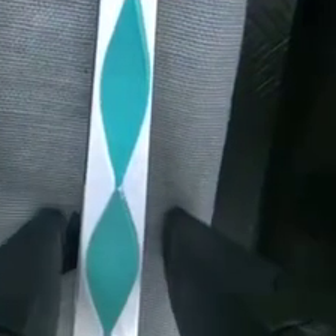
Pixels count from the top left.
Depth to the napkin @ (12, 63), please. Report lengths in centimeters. It's 8.4 cm away.
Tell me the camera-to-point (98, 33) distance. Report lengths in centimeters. Maybe 8.4 cm.
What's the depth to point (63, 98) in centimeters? Depth: 9.0 cm.
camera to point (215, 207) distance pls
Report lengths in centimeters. Maybe 11.1 cm.
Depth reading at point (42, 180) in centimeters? Maybe 9.6 cm.
